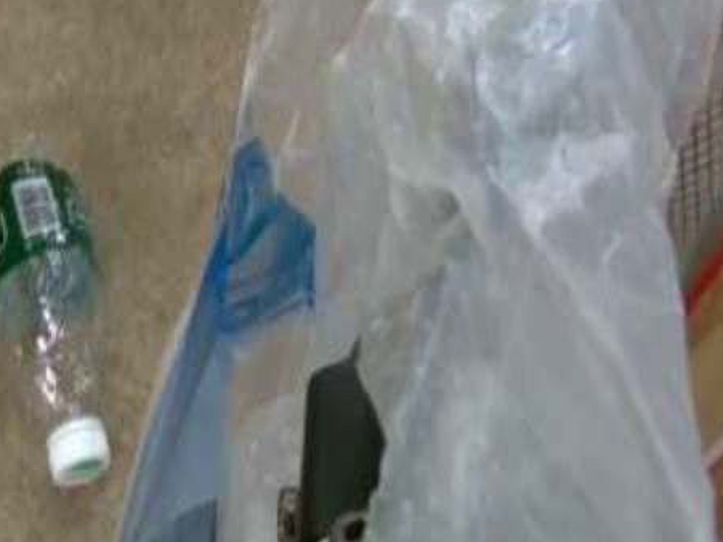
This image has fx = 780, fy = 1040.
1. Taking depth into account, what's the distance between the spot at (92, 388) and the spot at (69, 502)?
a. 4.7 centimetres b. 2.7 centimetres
a
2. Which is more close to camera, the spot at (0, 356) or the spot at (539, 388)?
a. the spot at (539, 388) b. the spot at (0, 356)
a
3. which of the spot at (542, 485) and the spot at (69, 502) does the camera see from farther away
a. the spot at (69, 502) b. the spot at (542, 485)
a
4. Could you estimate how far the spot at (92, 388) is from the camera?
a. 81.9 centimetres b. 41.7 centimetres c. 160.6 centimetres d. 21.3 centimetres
b
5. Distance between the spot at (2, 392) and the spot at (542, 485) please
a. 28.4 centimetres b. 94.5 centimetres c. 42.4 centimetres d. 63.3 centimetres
c
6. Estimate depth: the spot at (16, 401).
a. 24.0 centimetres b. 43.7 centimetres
b
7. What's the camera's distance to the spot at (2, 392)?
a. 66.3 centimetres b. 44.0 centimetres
b
